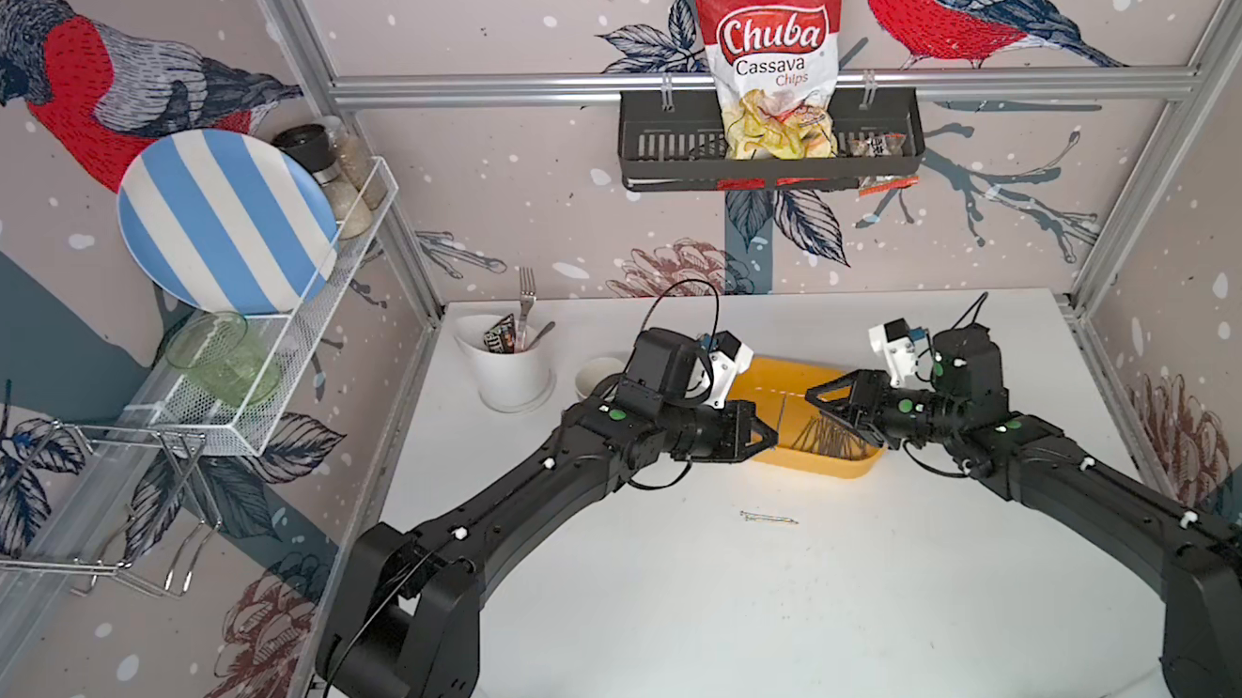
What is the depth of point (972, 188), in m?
1.14
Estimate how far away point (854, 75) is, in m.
0.94
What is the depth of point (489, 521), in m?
0.50
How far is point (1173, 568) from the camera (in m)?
0.46
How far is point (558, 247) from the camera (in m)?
1.20
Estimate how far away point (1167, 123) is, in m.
1.00
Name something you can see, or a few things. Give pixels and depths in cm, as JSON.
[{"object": "metal fork", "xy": [524, 277], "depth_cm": 107.3}, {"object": "white utensil holder cup", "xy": [509, 379], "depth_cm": 102.1}, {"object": "red Chuba chips bag", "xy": [780, 101], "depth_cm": 86.9}]
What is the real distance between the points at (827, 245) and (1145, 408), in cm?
58.7
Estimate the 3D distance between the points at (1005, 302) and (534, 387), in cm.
83.9
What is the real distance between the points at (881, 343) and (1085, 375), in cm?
53.1
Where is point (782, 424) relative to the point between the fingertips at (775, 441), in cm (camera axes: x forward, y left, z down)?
1.9, -1.0, -1.9
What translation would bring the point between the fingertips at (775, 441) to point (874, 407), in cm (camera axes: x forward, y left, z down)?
-7.5, -10.2, -4.6
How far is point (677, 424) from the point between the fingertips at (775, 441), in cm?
16.1
